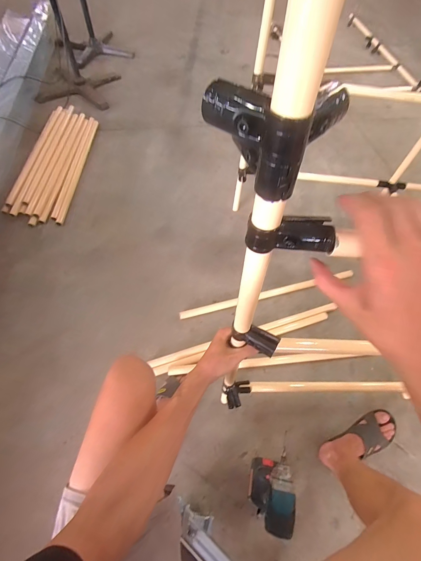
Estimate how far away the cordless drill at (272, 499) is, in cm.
71.9
